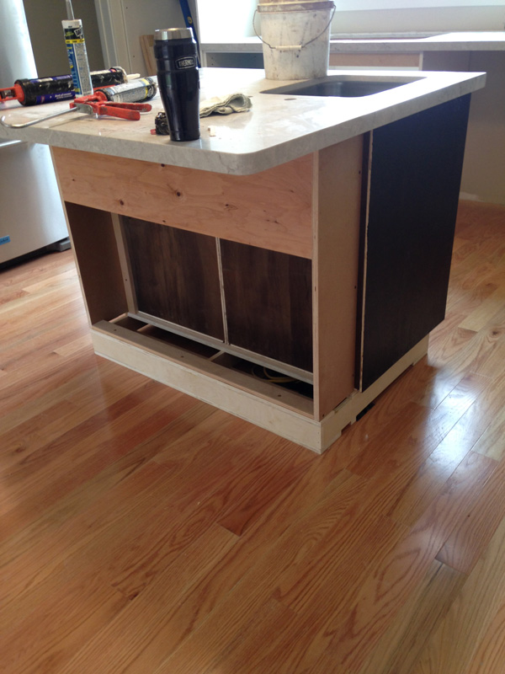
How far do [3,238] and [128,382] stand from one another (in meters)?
1.31

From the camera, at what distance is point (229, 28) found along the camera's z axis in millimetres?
3896

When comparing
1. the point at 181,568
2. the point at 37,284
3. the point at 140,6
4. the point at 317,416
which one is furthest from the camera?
the point at 140,6

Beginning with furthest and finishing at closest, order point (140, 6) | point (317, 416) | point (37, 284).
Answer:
point (140, 6)
point (37, 284)
point (317, 416)

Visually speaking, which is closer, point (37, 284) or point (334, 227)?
point (334, 227)

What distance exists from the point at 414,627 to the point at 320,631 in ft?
0.60

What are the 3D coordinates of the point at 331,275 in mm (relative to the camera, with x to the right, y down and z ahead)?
(189, -149, 1390)

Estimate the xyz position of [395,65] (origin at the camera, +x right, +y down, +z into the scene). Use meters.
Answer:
(0.72, -1.38, 2.93)

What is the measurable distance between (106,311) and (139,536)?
97 cm

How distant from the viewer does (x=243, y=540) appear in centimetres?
133

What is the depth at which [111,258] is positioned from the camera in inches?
81.0

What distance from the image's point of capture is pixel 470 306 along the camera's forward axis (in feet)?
7.61

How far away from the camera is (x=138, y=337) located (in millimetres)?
1957

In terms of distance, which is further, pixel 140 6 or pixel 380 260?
pixel 140 6

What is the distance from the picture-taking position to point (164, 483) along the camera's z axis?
1.51m

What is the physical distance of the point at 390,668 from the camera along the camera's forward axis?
105 cm

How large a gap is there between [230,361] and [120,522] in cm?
65

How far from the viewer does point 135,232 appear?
198 cm

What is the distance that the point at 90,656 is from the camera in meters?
1.10

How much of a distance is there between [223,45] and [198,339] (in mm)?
2185

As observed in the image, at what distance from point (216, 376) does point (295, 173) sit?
686mm

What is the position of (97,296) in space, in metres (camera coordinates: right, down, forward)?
(-0.55, -0.14, 2.05)
